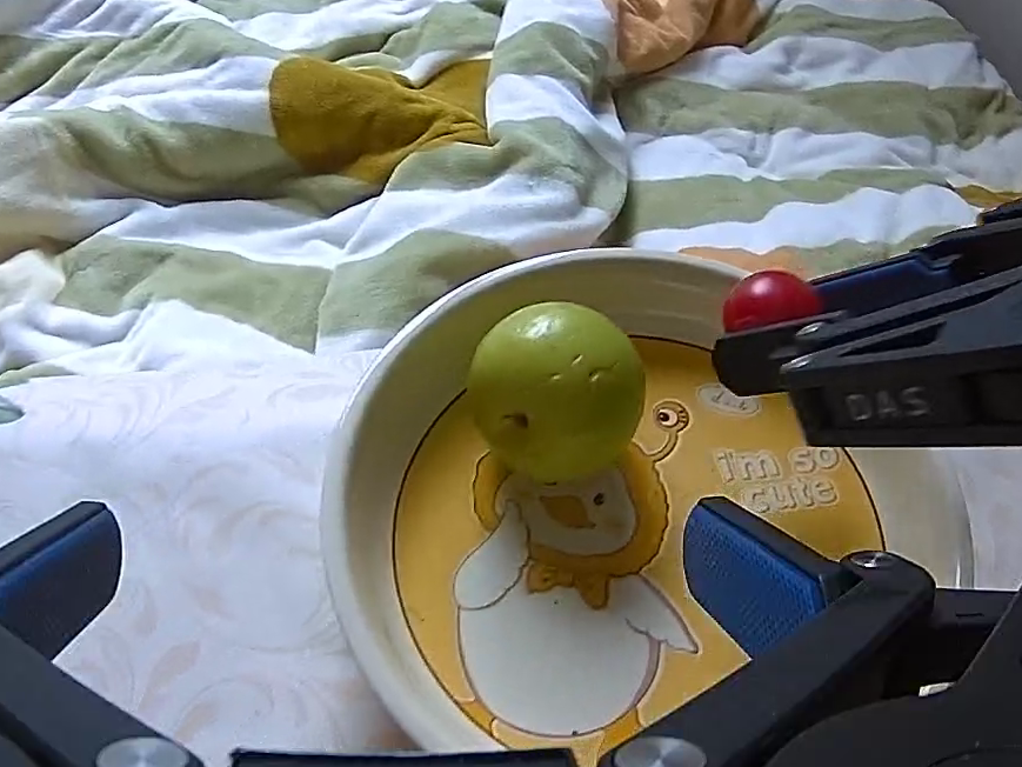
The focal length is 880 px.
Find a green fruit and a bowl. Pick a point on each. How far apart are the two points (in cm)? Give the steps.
Green fruit: at (554, 381), depth ≈ 24.4 cm
Bowl: at (502, 609), depth ≈ 24.3 cm
Gap across the image ≈ 6.8 cm
Depth gap = 24.4 - 24.3 = 0.1 cm
Straight-line distance = √(gap across the image² + depth gap²) = √(6.8² + 0.1²) = 6.8 cm
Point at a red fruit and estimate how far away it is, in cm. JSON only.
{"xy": [769, 297], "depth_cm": 23.2}
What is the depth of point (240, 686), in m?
0.233
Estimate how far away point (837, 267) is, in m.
0.530
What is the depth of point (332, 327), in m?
0.514
